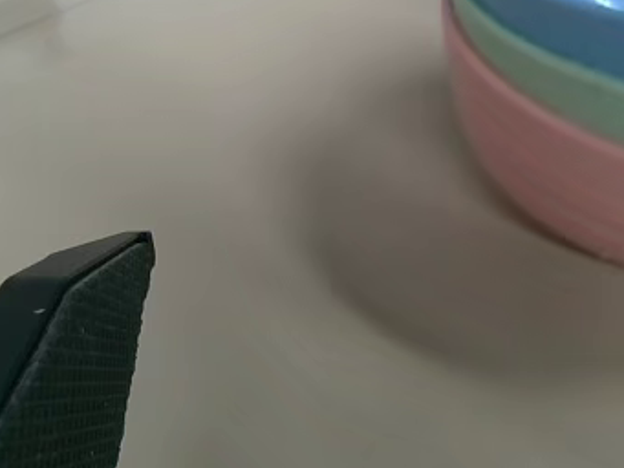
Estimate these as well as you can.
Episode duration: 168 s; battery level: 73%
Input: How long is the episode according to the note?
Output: The episode lasts 168 s.
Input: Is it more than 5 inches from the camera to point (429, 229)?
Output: Yes
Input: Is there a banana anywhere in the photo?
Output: No, there is no banana in view.
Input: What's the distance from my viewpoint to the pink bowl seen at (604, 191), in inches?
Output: 6.3
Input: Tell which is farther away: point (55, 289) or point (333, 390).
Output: point (333, 390)
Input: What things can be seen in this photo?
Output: In view are a stack of pink, green and blue bowls, a dark gripper finger with a ridged surface, and a pale, plain surface beneath them.
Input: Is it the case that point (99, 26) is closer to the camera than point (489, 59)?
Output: No
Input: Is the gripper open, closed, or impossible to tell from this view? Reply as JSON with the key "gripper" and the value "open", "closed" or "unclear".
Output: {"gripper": "unclear"}
